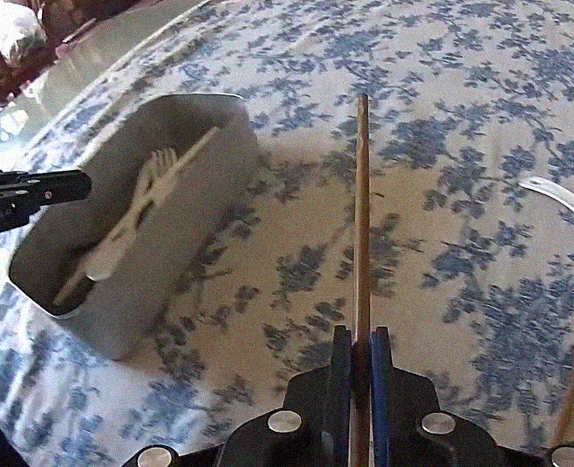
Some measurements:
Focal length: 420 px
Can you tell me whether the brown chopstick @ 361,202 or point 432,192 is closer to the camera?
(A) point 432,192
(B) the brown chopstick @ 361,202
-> (B)
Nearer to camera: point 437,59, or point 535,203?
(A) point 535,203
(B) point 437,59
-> (A)
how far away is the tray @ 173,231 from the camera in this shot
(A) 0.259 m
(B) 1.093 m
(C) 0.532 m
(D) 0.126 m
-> (A)
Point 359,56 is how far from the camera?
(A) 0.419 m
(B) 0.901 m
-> (A)
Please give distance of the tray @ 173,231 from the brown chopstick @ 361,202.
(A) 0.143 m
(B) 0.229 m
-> (A)
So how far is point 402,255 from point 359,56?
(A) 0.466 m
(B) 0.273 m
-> (B)
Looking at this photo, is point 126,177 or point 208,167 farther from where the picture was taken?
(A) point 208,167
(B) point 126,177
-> (B)
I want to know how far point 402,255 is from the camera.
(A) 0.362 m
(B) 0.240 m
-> (B)
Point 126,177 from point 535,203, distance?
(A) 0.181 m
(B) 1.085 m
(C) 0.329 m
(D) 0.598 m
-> (C)
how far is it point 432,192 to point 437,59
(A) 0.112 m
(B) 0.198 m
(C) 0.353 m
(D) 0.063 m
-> (B)
